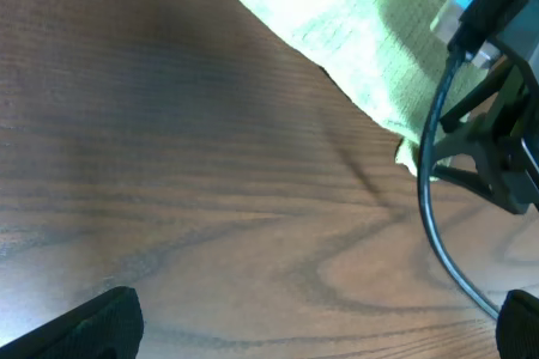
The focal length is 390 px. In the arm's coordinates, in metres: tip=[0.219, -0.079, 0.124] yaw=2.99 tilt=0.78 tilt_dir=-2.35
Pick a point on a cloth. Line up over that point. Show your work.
Cloth: at (349, 6)
Going straight down, the gripper lands at: (186, 264)
Error right in the image ≈ 0.102 m
Error up in the image ≈ 0.180 m
Image right, in the arm's axes = (cos(yaw), sin(yaw)) = (cos(2.99), sin(2.99)) = (-0.989, 0.151)
Image up, in the arm's axes = (-sin(yaw), cos(yaw)) = (-0.151, -0.989)
Move = error right · image right + error up · image up = 0.102 · (-0.989, 0.151) + 0.180 · (-0.151, -0.989) = (-0.128, -0.163) m
Target = tip + move = (0.219, -0.079) + (-0.128, -0.163) = (0.091, -0.242) m
Distance to move = √((-0.128)² + (-0.163)²) = 0.207 m
Lined up to begin with (within 0.02 m)? 0.207 ≥ 0.02, so no
